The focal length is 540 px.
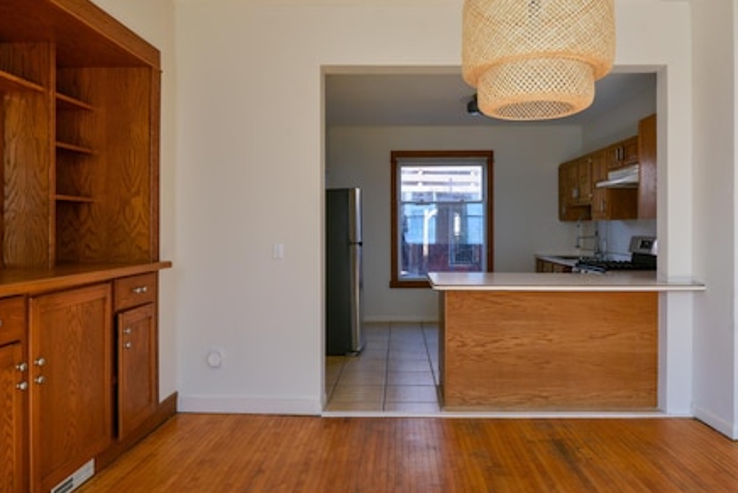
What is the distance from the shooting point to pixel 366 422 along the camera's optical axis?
11.0ft

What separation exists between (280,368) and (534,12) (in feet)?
8.59

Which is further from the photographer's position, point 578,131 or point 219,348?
point 578,131

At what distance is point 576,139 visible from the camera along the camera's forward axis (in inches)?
261

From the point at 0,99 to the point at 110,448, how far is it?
5.98 feet

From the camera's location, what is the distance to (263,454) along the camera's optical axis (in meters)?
2.90

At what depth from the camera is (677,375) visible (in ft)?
11.0

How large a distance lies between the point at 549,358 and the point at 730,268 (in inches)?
45.5

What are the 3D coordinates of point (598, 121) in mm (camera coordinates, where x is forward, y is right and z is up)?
(5984, 2593, 1416)

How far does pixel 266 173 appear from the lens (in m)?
3.44

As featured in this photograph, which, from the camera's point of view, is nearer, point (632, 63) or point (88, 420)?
point (88, 420)

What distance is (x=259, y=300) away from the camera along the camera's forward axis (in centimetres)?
349

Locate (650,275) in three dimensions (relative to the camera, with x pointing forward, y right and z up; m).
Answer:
(3.77, 1.99, -0.20)

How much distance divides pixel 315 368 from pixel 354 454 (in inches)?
28.6

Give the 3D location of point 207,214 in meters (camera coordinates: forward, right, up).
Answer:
(3.49, -1.03, 0.21)

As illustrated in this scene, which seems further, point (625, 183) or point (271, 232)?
point (625, 183)

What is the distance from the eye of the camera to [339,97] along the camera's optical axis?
5.28 m

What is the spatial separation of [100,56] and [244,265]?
1.43m

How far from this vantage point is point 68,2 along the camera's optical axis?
7.77 ft

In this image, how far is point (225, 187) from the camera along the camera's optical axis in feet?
11.4

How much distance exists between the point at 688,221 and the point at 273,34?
9.36ft

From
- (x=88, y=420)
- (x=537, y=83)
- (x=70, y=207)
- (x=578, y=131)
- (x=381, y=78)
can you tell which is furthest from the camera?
(x=578, y=131)

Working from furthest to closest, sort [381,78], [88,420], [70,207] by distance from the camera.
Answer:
1. [381,78]
2. [70,207]
3. [88,420]
